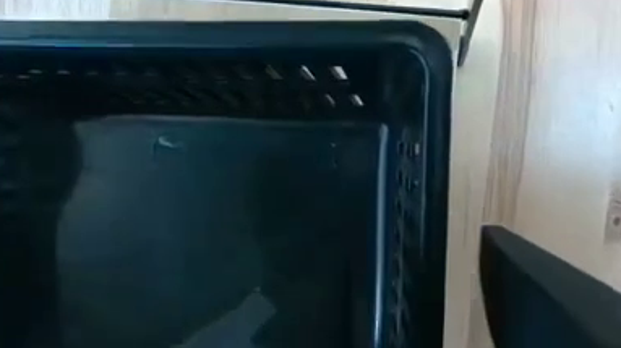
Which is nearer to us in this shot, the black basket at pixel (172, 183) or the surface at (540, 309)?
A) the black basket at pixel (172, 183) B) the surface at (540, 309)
B
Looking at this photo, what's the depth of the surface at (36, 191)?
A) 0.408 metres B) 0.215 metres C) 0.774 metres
B
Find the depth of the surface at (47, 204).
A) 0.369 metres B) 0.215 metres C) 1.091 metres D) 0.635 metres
B
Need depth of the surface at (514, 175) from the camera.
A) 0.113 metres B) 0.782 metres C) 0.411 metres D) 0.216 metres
D
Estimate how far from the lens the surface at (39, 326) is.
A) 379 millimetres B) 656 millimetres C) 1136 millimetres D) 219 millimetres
D
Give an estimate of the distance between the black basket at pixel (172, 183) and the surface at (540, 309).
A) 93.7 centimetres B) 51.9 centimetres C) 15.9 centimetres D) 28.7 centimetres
C
